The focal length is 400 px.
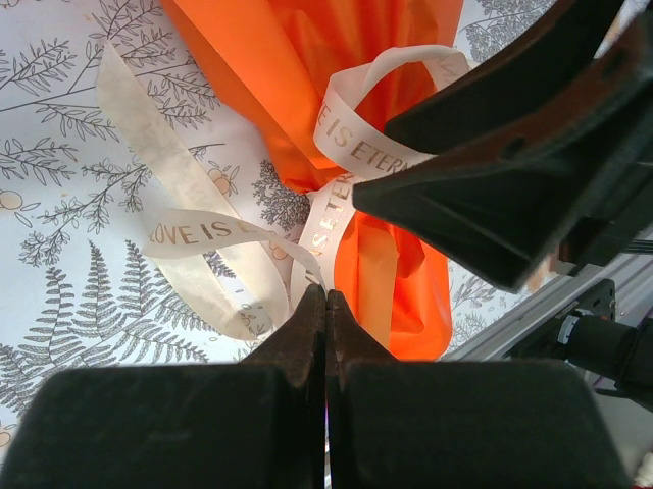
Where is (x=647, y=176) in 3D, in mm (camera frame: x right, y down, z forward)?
(89, -19, 108)

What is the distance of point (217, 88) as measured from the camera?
0.206 metres

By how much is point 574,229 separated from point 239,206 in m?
0.182

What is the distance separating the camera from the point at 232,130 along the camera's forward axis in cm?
24.3

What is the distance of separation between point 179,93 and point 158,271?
0.340 feet

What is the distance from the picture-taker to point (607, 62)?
97 millimetres

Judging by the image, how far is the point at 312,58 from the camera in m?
0.220

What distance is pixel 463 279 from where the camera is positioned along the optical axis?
0.372 metres

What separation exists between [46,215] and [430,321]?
9.11 inches

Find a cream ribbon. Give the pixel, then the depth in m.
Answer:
[195, 229], 0.211 m

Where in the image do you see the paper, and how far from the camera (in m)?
[297,71], 0.194 m

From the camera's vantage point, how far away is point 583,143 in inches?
4.39

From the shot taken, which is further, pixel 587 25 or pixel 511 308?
pixel 511 308

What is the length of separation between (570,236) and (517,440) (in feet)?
0.481

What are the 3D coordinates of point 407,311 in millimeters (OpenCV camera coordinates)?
(55, 43, 258)

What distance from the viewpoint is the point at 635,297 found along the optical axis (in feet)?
1.837

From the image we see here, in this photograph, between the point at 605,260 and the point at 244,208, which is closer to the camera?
the point at 605,260

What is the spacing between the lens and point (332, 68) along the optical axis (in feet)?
0.736

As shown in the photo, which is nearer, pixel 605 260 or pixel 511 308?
pixel 605 260
